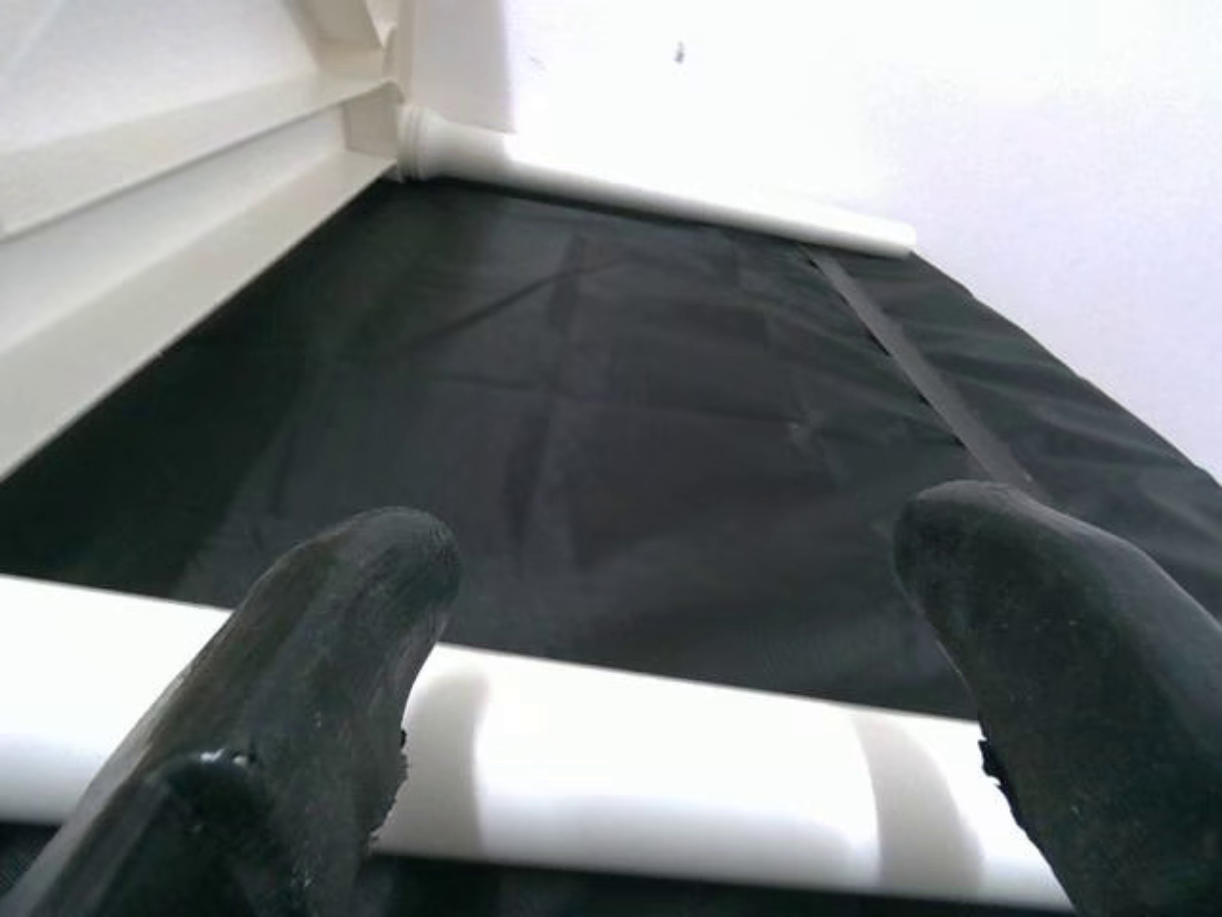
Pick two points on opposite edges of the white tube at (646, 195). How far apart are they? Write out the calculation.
Actual size ≈ 41.4 cm
Opposite edges: (402, 138), (895, 255)
Apparent size = √((895 - 402)² + (255 - 138)²) = 507 px
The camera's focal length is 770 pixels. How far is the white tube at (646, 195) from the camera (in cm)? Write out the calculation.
Depth = focal length · actual size / apparent size = 770 · 41.4 / 507 = 62.9 cm
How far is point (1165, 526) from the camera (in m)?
0.35
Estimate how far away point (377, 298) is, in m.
0.40
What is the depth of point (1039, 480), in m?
0.37
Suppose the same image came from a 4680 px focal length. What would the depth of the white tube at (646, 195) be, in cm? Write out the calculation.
Depth = focal length · actual size / apparent size = 4680 · 41.4 / 507 = 382.2 cm
